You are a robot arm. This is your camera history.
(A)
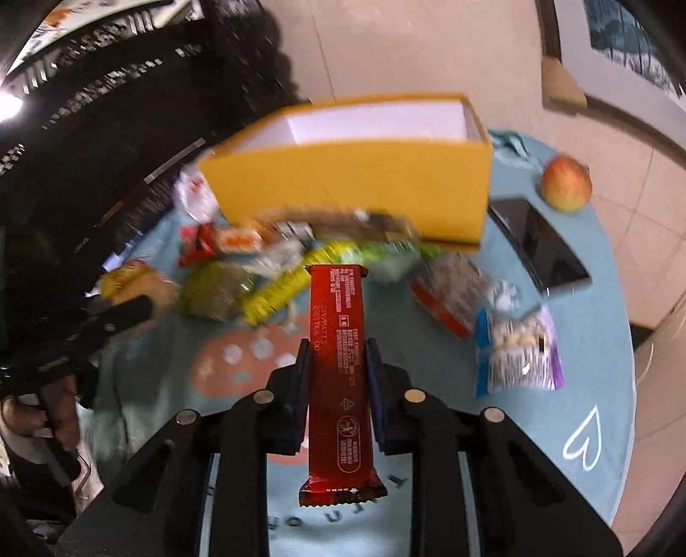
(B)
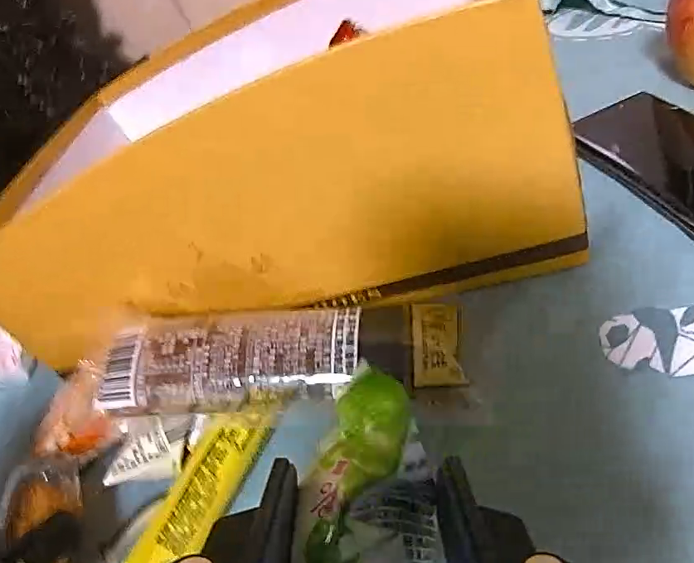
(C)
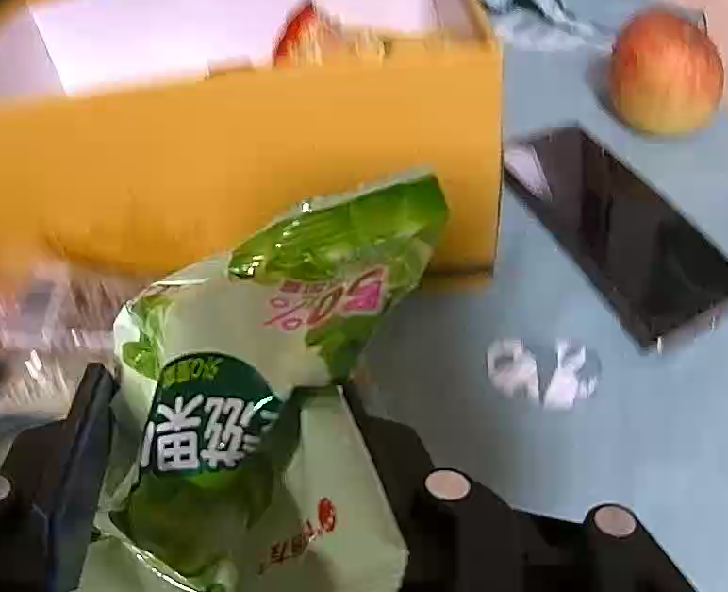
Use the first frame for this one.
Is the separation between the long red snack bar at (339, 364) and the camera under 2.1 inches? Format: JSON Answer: {"answer": false}
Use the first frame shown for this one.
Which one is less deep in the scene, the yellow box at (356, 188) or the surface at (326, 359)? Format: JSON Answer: {"answer": "surface at (326, 359)"}
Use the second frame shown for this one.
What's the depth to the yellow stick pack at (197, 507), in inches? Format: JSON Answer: {"answer_in": 7.0}
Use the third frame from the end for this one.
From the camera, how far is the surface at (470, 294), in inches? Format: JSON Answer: {"answer_in": 7.3}
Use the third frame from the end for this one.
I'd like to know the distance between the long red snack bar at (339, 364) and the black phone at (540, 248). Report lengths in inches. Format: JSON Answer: {"answer_in": 9.6}
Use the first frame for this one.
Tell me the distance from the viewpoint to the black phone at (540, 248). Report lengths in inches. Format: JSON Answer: {"answer_in": 8.4}
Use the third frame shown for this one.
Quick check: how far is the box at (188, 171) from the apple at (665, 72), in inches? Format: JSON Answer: {"answer_in": 10.5}
